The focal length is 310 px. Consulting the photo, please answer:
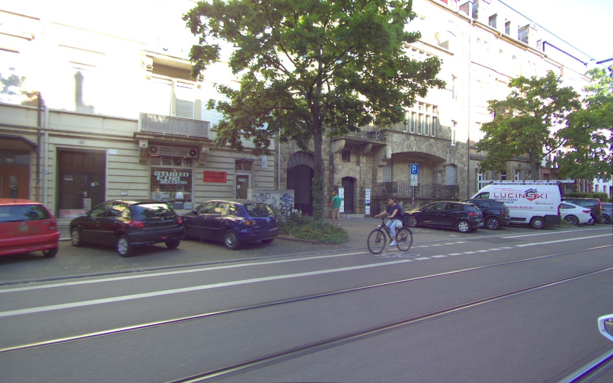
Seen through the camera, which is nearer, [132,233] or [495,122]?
[132,233]

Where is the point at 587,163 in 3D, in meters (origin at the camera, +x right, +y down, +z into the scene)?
(22.03, -2.31, 24.85)

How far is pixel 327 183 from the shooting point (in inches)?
802

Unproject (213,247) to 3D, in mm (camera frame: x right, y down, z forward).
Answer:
(-2794, 1524, 9207)

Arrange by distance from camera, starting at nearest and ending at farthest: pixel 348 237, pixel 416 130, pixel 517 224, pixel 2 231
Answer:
1. pixel 2 231
2. pixel 348 237
3. pixel 517 224
4. pixel 416 130

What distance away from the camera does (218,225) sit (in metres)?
9.81

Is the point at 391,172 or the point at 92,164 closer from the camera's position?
the point at 92,164

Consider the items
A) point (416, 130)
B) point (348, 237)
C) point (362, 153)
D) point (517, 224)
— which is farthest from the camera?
point (416, 130)

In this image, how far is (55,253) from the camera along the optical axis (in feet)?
26.6

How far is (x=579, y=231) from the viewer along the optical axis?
14586 mm

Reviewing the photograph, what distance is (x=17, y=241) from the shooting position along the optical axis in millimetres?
7230

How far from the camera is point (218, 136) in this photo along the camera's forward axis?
45.0ft

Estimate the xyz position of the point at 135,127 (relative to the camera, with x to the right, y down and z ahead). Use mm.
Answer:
(-8109, -2973, 14728)

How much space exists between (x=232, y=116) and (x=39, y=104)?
878cm

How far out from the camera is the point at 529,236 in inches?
496

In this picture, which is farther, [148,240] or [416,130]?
[416,130]

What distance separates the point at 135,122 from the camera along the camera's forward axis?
48.4 feet

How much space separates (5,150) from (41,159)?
4.12 feet

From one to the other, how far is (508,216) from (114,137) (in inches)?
834

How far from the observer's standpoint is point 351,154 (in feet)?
70.3

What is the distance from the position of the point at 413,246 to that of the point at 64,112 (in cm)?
1505

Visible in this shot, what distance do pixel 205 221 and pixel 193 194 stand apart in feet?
22.4

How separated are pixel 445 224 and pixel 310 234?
9.55m
